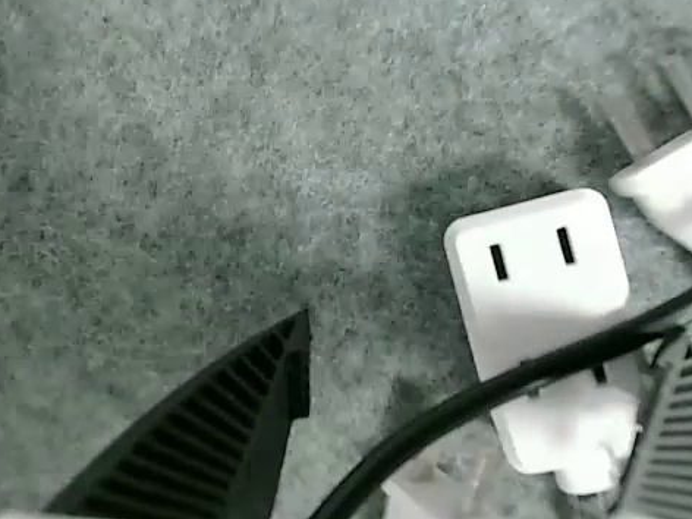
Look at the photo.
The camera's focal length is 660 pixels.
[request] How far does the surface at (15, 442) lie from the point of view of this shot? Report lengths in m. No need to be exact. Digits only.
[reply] 0.15
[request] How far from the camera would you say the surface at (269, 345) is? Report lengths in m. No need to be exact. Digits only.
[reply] 0.12
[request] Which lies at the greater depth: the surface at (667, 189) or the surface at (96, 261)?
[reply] surface at (96, 261)
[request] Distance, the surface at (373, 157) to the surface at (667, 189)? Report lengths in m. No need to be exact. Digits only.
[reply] 0.06
